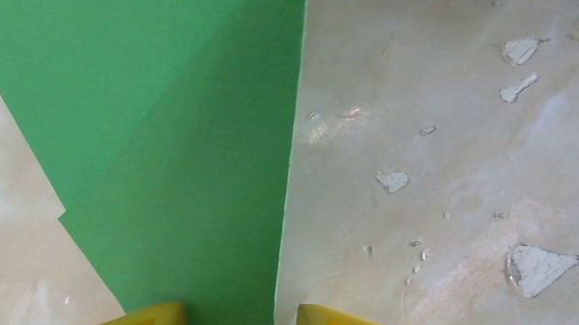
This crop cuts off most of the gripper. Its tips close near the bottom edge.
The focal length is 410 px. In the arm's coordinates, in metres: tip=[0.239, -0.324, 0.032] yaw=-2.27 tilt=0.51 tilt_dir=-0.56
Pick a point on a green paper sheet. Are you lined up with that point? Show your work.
Green paper sheet: at (172, 107)
Going straight down, the gripper lands at: (243, 316)
Error right in the image ≈ -0.018 m
Error up in the image ≈ 0.050 m
Image right, in the arm's axes = (cos(yaw), sin(yaw)) = (cos(-2.27), sin(-2.27)) = (-0.644, -0.765)
Image up, in the arm's axes = (-sin(yaw), cos(yaw)) = (0.765, -0.644)
Move = error right · image right + error up · image up = -0.018 · (-0.644, -0.765) + 0.050 · (0.765, -0.644) = (0.050, -0.018) m
Goal = tip + move = (0.239, -0.324) + (0.050, -0.018) = (0.289, -0.342) m
Length of the move = √(0.050² + (-0.018)²) = 0.053 m
Lined up (within 0.02 m)? 0.053 ≥ 0.02, so no
